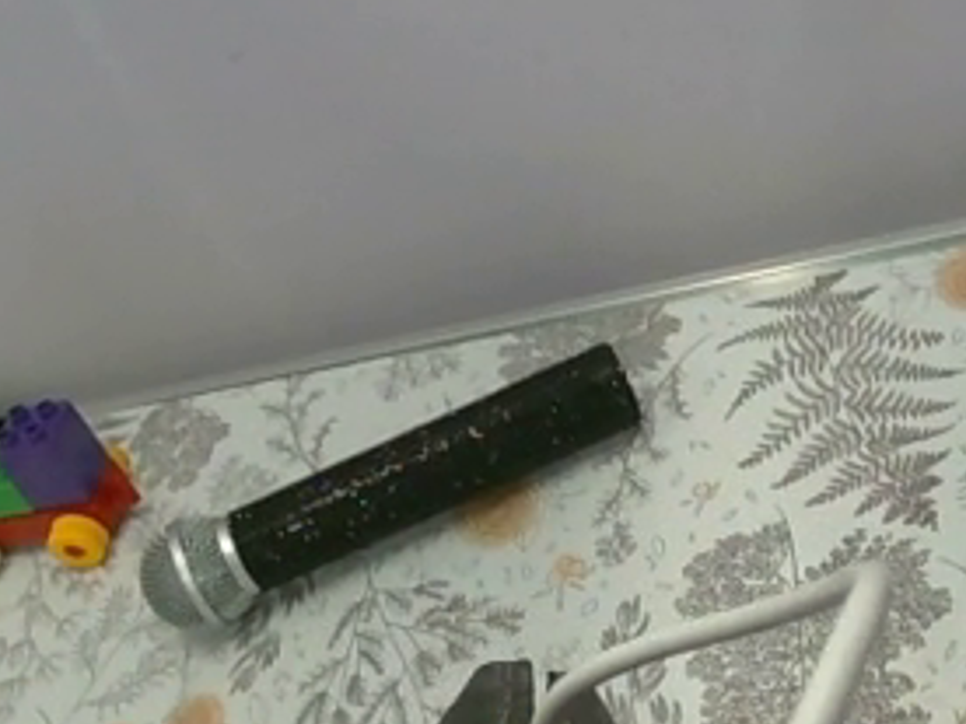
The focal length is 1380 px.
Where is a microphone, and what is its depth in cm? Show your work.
Location: (211, 568)
Opposite edges: (144, 598), (631, 393)
Size in pixels = sqrt((631 - 144)^2 + (598 - 393)^2) = 528 px
Physical size ≈ 22.9 cm
Distance = focal length * physical size / size in pixels = 1380 * 22.9 / 528 = 59.9 cm
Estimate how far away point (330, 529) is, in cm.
59.5
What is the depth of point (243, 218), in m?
0.689
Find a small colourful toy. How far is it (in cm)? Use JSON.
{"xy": [47, 487], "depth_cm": 65.3}
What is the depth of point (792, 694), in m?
0.511
